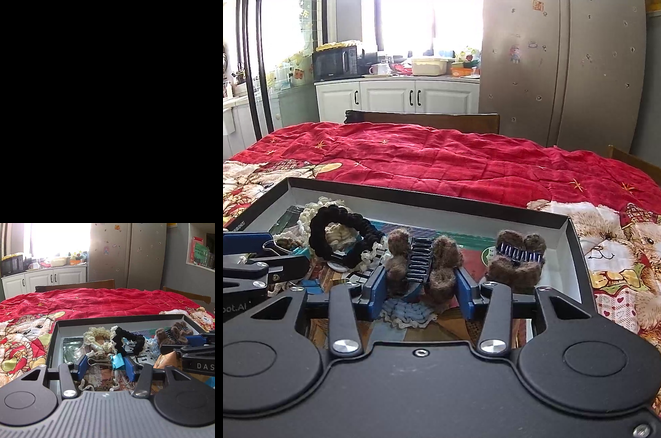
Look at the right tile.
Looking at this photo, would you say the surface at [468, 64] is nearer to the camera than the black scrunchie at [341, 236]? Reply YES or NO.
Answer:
NO
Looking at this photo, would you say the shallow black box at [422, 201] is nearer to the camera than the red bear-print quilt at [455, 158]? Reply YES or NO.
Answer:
YES
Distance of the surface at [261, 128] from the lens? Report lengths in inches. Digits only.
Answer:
56.2
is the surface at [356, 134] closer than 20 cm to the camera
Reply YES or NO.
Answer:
NO
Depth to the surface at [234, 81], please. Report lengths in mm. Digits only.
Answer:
2150
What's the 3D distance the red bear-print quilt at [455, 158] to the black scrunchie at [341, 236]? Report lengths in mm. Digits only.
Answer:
238
